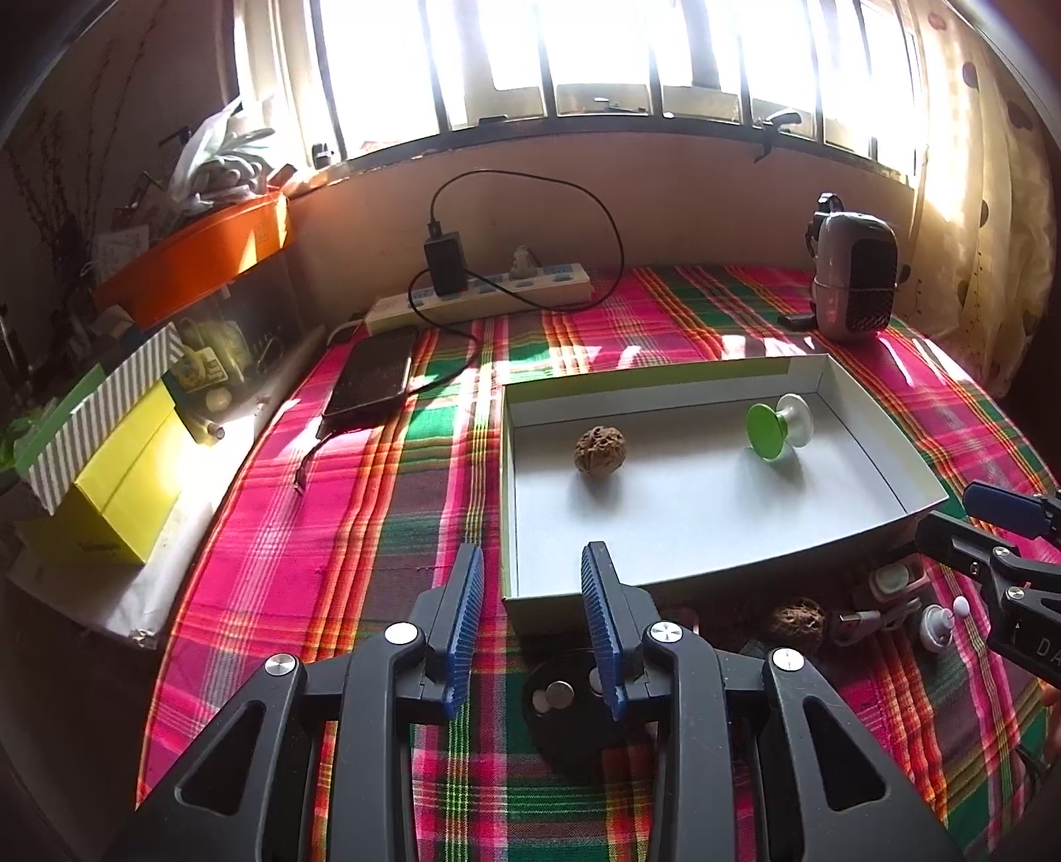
(1) What's the minimum gripper opening that fits around the walnut located at (602,447)? No need to be exact.
Solution: roughly 30 mm
(2) Guess how far the box located at (697,519) is from the lens. No need to be exact.
Solution: roughly 197 mm
